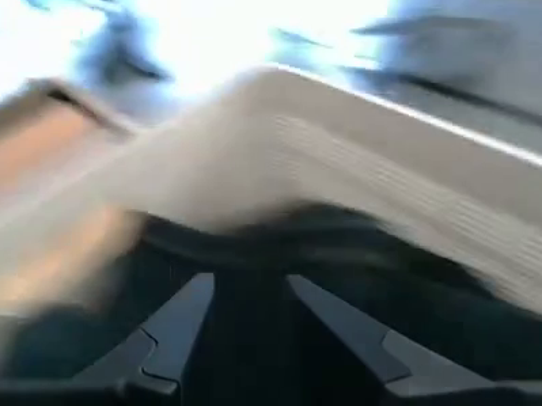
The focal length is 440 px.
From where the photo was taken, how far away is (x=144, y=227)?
0.684 feet

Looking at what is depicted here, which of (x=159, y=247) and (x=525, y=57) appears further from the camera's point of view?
(x=525, y=57)

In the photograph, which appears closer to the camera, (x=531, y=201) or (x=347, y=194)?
(x=531, y=201)

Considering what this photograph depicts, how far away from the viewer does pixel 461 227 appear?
0.198 metres

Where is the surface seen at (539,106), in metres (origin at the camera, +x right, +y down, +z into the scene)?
(1.052, -0.379, 1.898)

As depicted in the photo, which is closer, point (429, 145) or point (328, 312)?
point (328, 312)

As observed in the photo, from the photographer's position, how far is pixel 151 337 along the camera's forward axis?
68 mm

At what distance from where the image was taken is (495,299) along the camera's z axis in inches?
7.35

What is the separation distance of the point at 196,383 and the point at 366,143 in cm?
16.7

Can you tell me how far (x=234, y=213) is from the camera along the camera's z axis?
258 millimetres

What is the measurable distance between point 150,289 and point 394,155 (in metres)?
0.126

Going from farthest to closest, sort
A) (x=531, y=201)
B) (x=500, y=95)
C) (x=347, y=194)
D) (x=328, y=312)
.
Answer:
1. (x=500, y=95)
2. (x=347, y=194)
3. (x=531, y=201)
4. (x=328, y=312)

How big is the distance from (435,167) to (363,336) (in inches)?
5.36

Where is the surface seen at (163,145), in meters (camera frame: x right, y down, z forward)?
(-0.053, -0.028, 0.213)

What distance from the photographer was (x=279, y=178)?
26.8cm

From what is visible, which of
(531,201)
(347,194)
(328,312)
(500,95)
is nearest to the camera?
(328,312)

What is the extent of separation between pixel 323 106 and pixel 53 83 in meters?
0.671

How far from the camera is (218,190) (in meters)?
0.245

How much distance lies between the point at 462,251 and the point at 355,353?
152mm

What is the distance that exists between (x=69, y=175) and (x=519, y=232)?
0.611ft

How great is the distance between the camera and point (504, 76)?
6.779 ft

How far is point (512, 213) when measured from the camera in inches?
7.05

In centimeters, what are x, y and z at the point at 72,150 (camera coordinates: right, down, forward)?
(-27.6, -7.4, 58.6)
